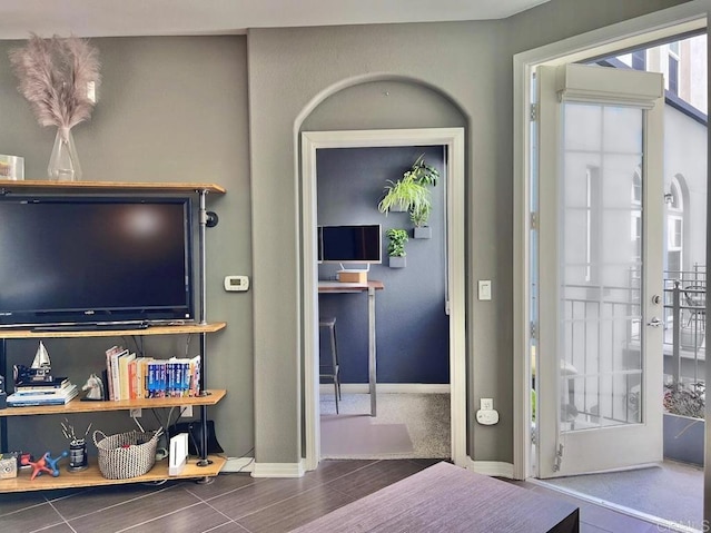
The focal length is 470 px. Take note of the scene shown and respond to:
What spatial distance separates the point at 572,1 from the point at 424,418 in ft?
10.1

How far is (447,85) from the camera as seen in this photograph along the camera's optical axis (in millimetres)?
2811

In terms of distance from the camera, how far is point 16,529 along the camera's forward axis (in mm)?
2332

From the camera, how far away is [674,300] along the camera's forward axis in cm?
359

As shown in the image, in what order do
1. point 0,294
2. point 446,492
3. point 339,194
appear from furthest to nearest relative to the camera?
1. point 339,194
2. point 0,294
3. point 446,492

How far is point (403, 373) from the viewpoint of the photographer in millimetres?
4747

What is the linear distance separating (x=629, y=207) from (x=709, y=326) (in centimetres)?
105

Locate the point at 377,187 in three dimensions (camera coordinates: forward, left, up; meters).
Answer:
(4.73, -0.22, 0.79)

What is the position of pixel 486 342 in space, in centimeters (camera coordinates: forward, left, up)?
(284, -78, -45)

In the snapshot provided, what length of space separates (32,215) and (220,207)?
1016mm

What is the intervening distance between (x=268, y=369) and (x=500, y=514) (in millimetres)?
1666

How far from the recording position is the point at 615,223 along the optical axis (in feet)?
9.36

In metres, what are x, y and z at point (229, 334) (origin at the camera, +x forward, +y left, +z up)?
(3.00, 0.79, -0.43)

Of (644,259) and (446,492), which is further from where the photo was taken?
(644,259)

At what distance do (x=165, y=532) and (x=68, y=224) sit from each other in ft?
5.65

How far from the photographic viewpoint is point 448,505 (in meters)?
1.63

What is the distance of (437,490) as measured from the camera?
1.74 meters

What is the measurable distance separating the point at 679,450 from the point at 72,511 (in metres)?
3.63

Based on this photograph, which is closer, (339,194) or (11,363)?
(11,363)

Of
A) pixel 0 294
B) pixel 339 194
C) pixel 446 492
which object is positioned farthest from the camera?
pixel 339 194

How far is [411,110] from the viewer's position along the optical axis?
114 inches

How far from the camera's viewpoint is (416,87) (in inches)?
114
